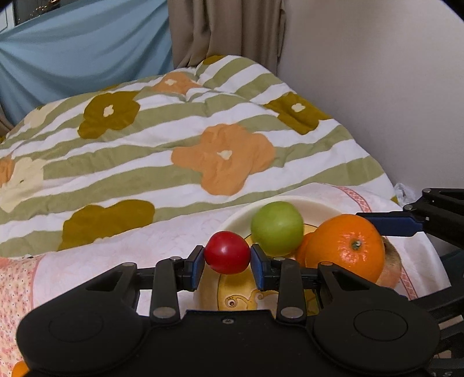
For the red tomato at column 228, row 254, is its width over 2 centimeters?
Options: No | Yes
Yes
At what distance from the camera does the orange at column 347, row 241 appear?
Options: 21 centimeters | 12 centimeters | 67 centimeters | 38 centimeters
12 centimeters
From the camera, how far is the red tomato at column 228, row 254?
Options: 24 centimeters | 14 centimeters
14 centimeters
